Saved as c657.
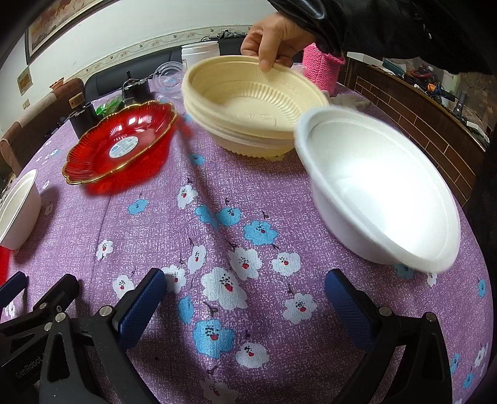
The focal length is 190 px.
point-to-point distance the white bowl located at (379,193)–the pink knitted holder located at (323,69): 282 millimeters
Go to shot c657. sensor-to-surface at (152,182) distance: 165 millimeters
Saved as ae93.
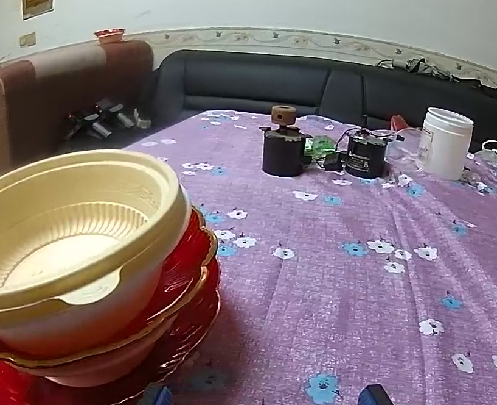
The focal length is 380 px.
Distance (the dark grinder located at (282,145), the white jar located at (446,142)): 269 millimeters
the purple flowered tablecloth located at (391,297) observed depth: 289 millimeters
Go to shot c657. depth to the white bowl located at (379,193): 143 millimeters
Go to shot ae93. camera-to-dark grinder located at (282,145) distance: 502 millimeters
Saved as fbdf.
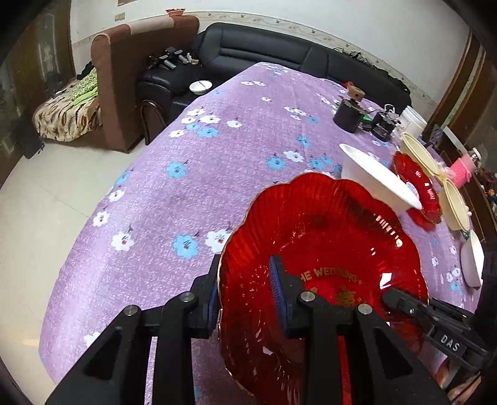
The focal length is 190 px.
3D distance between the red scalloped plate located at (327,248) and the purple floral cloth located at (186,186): 149 millimeters
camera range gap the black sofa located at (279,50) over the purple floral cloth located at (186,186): 823 millimeters
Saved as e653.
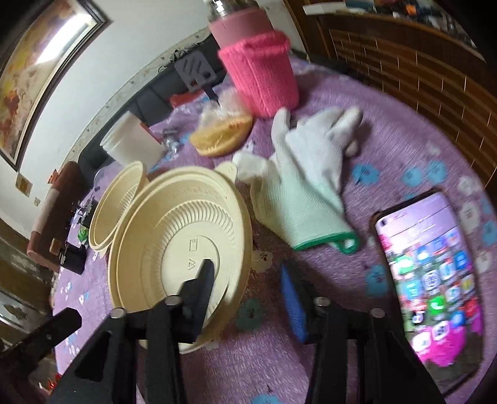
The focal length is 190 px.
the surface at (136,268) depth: 164 millimeters
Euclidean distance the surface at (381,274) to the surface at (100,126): 1888 millimeters
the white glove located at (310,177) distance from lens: 143 millimeters
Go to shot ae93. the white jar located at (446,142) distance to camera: 538 millimeters
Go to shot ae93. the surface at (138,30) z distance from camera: 1945 millimeters
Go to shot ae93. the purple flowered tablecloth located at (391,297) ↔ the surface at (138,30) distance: 2122 millimeters
